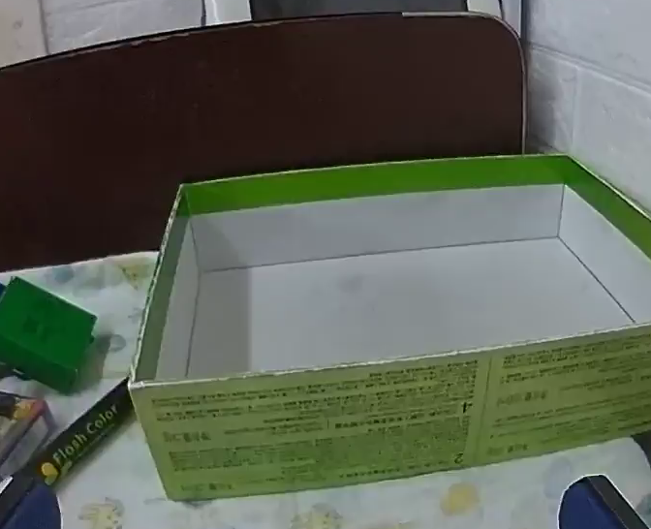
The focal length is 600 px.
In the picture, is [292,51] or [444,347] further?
[292,51]

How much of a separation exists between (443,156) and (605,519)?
0.35 m

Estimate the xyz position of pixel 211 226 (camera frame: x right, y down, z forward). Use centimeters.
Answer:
(-7.6, -2.6, 39.5)

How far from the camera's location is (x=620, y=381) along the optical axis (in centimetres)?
23.2

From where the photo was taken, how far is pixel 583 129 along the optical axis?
0.38m

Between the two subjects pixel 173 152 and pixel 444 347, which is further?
pixel 173 152

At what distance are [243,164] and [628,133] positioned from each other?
0.25 m

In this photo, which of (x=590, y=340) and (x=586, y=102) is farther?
(x=586, y=102)

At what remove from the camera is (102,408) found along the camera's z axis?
27.5cm

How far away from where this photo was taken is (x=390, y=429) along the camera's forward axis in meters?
0.23

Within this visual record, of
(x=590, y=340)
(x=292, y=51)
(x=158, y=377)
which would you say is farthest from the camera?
(x=292, y=51)

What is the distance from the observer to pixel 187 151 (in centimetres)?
38.4

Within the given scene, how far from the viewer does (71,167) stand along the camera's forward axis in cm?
37.4

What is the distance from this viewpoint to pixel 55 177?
1.229 ft

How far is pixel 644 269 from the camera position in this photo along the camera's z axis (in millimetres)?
316

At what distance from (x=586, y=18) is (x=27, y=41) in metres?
0.79

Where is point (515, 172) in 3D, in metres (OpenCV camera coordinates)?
(0.135, -0.066, 0.404)

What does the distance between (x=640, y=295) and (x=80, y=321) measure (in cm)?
33.7

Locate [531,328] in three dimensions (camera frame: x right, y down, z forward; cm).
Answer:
(12.2, 3.7, 33.6)

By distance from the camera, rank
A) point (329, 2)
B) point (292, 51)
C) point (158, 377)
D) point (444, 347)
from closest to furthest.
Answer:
point (158, 377) → point (444, 347) → point (292, 51) → point (329, 2)

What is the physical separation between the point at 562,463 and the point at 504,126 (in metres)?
0.25

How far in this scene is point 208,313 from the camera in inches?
14.53

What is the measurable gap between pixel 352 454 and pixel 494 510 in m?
0.07
